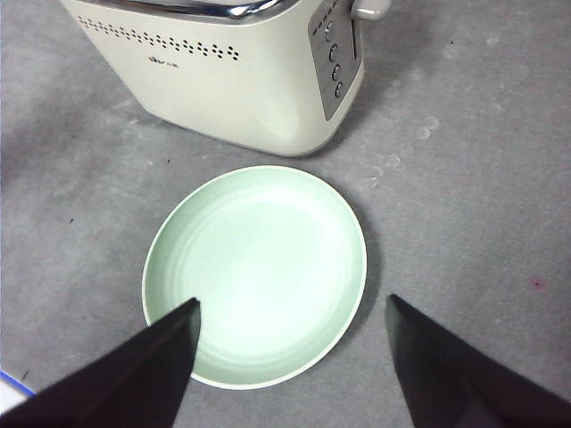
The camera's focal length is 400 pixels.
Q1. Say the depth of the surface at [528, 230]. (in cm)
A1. That's 33.6 centimetres.

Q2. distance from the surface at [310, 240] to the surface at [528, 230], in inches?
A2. Straight line: 7.2 inches.

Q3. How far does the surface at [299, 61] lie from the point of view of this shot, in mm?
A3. Looks like 302 millimetres.

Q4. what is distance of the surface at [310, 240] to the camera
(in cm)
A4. Its depth is about 36.7 centimetres.

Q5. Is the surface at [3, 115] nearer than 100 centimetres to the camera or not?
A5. Yes

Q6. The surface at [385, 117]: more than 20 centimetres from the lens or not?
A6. Yes

